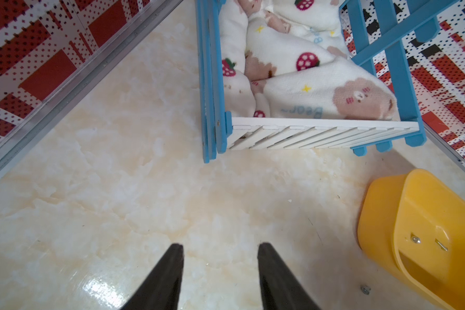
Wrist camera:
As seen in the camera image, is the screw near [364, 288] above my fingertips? No
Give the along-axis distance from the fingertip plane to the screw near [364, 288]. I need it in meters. ~0.103 meters
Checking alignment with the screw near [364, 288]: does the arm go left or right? Right
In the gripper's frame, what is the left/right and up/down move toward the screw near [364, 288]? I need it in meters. 0.243 meters to the right and 0.230 meters down
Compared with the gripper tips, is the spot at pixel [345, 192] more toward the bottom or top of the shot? Top
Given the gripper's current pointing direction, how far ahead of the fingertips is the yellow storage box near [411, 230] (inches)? ~6.9 inches
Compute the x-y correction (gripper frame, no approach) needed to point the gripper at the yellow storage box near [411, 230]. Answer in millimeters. 370 millimeters to the right and 185 millimeters down
